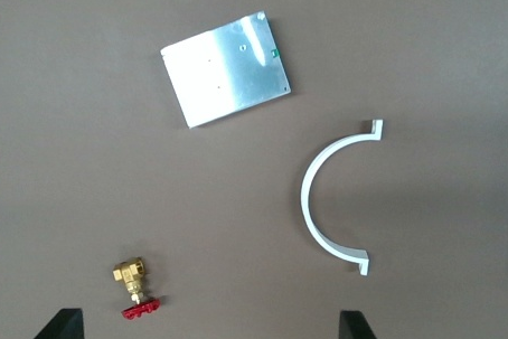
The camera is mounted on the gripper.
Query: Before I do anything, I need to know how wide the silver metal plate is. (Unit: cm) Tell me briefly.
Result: To fit around the silver metal plate, the fingers should spread 12.9 cm.
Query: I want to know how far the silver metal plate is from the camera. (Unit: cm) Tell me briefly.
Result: Looking through the camera, the silver metal plate is about 51.0 cm away.
